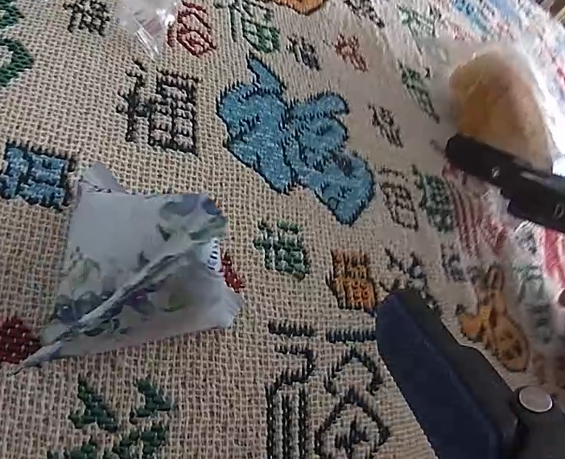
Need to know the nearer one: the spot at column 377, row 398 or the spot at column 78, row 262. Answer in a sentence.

The spot at column 78, row 262 sits closer.

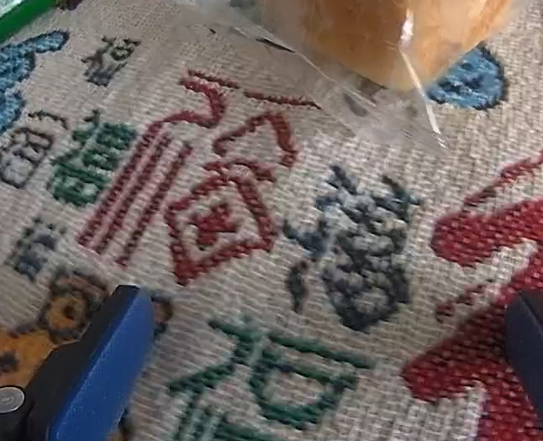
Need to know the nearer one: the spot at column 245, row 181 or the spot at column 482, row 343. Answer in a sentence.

The spot at column 482, row 343 sits closer.

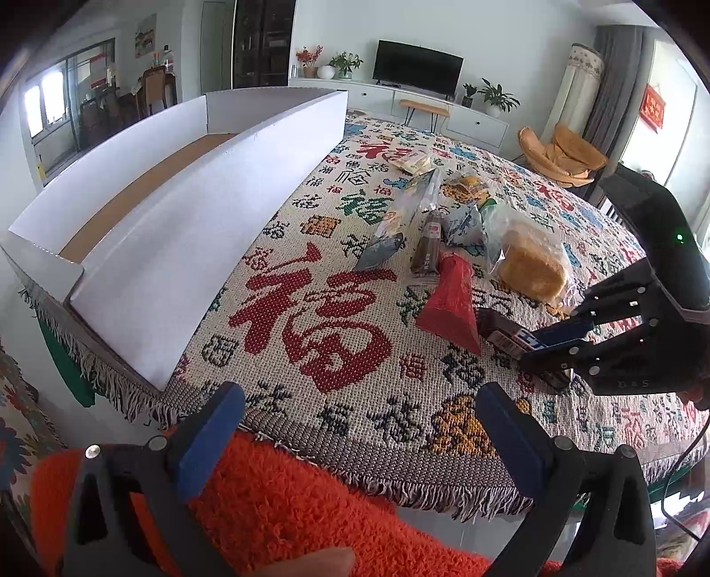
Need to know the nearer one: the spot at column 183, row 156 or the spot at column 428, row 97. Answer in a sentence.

The spot at column 183, row 156 sits closer.

